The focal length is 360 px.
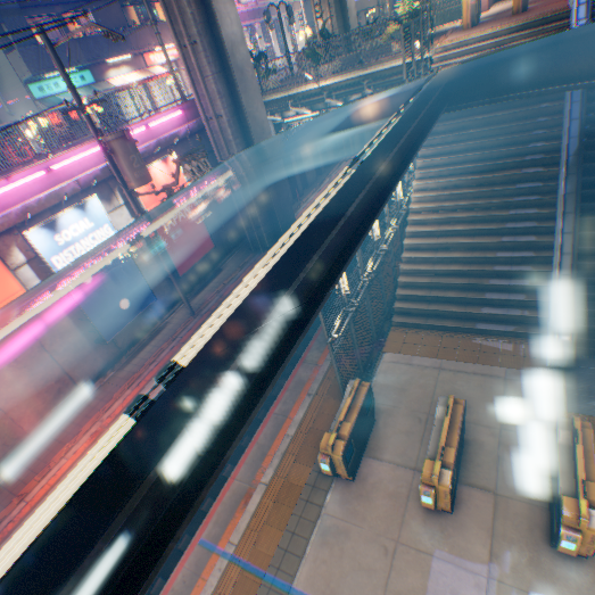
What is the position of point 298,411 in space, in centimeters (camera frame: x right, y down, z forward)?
(1, 313, 980)

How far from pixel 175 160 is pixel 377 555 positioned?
10.3 m

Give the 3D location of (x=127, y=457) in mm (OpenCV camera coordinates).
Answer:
(-482, 456, 989)

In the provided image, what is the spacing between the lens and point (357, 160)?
294 centimetres

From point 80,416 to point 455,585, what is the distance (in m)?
11.7

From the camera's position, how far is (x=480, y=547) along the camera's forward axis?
249 inches

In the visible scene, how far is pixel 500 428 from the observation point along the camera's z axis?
8031 millimetres

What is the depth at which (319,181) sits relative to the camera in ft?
83.9

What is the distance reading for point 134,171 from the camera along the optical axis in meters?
11.4

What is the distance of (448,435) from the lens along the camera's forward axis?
6.85 meters

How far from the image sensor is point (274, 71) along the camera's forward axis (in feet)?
61.2

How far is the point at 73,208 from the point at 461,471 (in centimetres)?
1302

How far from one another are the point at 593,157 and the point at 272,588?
1367 cm

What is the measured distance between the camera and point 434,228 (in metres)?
11.9

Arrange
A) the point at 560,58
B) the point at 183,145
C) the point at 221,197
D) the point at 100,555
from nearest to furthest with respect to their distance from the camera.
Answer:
the point at 100,555, the point at 560,58, the point at 183,145, the point at 221,197

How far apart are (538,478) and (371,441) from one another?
3254 mm

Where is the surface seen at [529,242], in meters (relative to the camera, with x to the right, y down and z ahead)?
(6.42, -1.48, 10.50)

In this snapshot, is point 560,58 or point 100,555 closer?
point 100,555

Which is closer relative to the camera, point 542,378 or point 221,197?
point 542,378

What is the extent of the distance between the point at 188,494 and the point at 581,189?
13179 mm

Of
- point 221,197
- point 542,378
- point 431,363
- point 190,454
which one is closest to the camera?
point 190,454

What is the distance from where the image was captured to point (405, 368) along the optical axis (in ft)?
33.1

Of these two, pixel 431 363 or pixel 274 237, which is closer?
pixel 431 363
